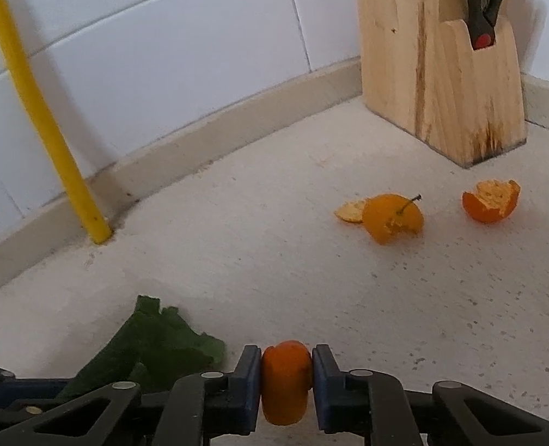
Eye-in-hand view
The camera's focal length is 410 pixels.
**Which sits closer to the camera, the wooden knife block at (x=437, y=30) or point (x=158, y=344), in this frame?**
point (x=158, y=344)

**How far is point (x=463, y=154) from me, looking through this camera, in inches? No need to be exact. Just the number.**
11

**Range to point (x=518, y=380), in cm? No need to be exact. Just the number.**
15

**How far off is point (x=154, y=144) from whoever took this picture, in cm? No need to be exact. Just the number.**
37

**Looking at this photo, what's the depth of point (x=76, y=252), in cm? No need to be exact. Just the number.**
33

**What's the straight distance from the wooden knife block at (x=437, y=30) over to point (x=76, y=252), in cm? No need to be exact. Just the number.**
34

